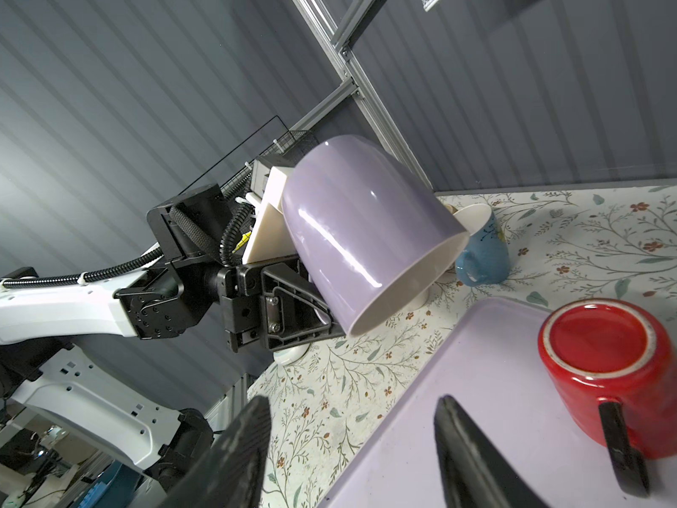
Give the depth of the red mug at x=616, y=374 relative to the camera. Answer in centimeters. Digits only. 19.8
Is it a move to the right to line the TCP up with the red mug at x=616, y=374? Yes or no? Yes.
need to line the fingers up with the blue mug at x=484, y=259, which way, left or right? right
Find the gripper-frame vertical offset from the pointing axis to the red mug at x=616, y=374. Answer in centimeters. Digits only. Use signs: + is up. -7.5
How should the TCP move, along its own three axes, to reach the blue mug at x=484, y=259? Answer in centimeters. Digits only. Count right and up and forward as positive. [19.6, -11.3, 29.8]
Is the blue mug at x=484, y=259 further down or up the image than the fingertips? Up.
